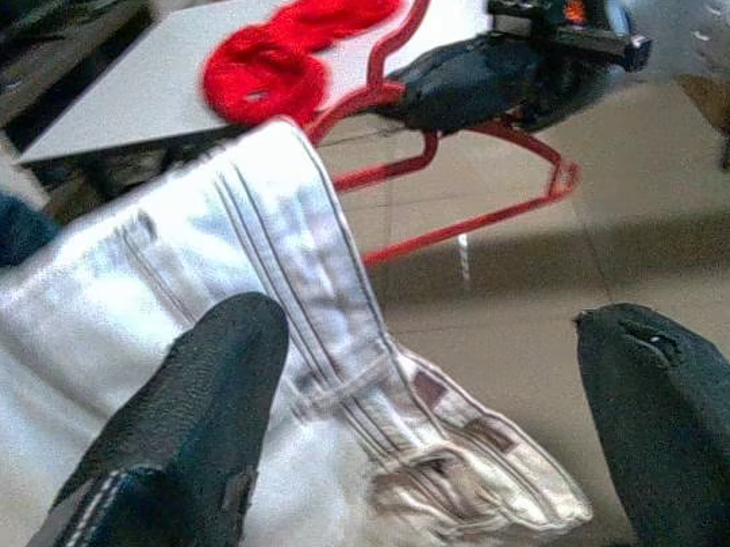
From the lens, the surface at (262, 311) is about 9.0 centimeters away.
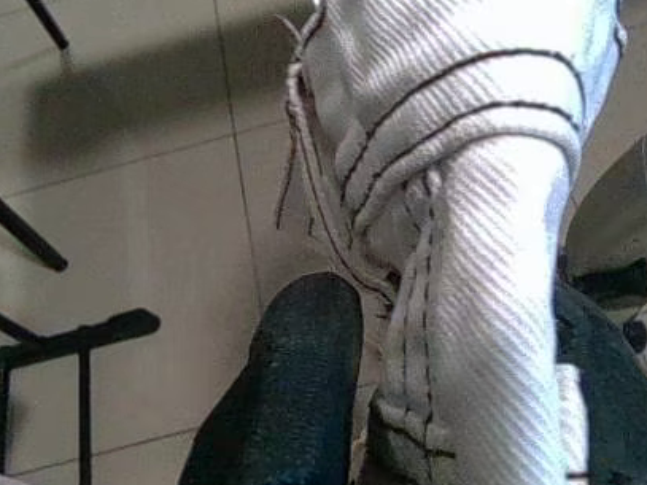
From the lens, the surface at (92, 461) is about 100.5 centimeters away.
